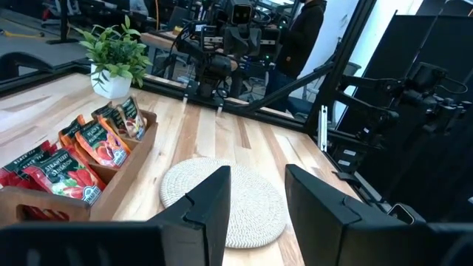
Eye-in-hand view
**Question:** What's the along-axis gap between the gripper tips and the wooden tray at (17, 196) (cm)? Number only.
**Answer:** 7.2

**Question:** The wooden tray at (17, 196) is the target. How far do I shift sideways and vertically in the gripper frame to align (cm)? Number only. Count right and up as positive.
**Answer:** -19.5, -6.1

